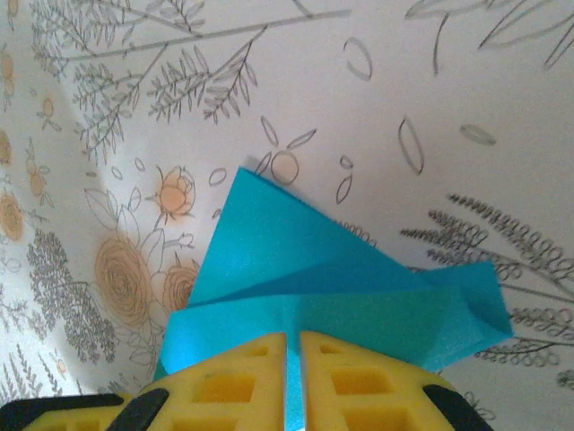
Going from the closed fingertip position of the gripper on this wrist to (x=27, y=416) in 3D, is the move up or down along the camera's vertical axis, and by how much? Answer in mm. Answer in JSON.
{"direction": "down", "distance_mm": 34}

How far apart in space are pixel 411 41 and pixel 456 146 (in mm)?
26

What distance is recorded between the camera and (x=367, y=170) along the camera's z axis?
0.087 metres

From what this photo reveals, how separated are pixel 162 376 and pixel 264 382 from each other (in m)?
0.089

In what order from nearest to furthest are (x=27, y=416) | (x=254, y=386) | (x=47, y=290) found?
(x=254, y=386), (x=27, y=416), (x=47, y=290)

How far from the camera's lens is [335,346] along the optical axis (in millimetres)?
80

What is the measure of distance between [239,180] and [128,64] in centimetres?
6.8

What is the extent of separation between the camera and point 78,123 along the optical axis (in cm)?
15.1

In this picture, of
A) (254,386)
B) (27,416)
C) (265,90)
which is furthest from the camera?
(27,416)

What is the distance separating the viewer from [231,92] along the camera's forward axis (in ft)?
0.345

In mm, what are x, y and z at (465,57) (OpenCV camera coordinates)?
(37, -33, 72)

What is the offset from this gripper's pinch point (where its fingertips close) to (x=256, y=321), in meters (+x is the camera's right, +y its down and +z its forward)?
(-0.011, -0.005, 0.010)

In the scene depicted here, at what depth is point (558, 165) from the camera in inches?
2.64

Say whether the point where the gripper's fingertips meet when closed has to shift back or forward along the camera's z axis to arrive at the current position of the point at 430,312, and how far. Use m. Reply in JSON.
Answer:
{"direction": "back", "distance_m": 0.021}

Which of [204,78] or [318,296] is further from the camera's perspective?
[204,78]

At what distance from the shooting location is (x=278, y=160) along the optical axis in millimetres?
100

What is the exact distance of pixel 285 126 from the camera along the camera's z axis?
0.319 ft

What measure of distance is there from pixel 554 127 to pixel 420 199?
2.9 cm

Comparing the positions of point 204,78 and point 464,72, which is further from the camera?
point 204,78

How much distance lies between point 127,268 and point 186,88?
80 mm

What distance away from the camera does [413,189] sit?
0.082 m

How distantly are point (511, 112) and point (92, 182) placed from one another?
0.506 ft

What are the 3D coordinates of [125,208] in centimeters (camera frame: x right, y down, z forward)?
(-6.7, -0.3, 14.2)

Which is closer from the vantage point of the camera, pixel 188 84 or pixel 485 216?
pixel 485 216

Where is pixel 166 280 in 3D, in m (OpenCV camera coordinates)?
(-0.048, 0.025, 0.135)

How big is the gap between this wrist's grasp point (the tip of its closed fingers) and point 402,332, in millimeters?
31

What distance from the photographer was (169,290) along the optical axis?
13.5 centimetres
